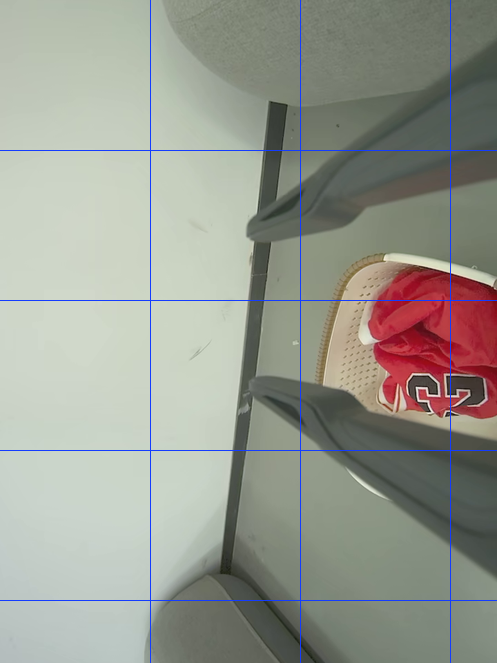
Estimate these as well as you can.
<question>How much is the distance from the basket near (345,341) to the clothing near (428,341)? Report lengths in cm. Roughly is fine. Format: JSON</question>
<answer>{"result_cm": 11}</answer>
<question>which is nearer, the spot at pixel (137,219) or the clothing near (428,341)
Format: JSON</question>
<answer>{"result": "clothing near (428,341)"}</answer>
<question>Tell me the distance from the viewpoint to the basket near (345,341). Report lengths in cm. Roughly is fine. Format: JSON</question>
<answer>{"result_cm": 49}</answer>
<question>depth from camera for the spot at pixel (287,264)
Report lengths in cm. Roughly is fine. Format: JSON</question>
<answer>{"result_cm": 68}</answer>
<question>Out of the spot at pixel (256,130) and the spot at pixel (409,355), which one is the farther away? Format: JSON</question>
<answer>{"result": "spot at pixel (256,130)"}</answer>
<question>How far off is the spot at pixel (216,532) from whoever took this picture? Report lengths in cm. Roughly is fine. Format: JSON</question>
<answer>{"result_cm": 99}</answer>
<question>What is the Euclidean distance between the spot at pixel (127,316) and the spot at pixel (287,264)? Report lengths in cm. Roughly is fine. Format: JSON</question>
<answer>{"result_cm": 32}</answer>
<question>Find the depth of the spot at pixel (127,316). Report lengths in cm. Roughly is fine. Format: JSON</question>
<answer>{"result_cm": 55}</answer>
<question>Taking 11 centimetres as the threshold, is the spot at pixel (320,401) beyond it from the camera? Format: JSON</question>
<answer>{"result": false}</answer>
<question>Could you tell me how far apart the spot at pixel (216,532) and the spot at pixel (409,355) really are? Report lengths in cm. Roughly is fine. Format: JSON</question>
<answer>{"result_cm": 84}</answer>
